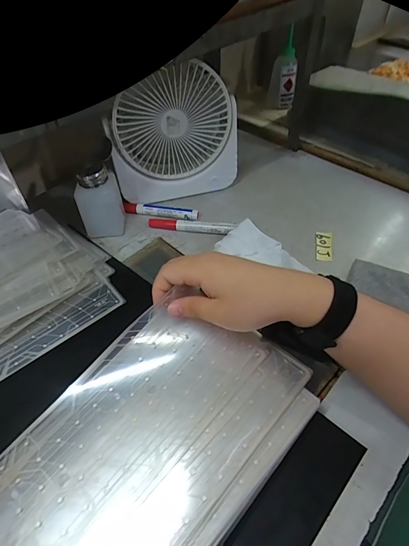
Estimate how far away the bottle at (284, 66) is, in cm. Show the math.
Opposite edges: (294, 24), (278, 109)
Actual size parallel to the image plane ≈ 18.9 cm
Apparent size = √((294 - 278)² + (109 - 24)²) = 86 px
Focal length ≈ 340 px
Distance from the camera = focal length · actual size / apparent size = 340 · 18.9 / 86 = 74.7 cm
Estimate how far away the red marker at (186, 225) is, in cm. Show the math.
Opposite edges: (148, 223), (232, 229)
Actual size parallel to the image plane ≈ 12.4 cm
Apparent size = √((232 - 148)² + (229 - 223)²) = 84 px
Distance from the camera = focal length · actual size / apparent size = 340 · 12.4 / 84 = 50.2 cm
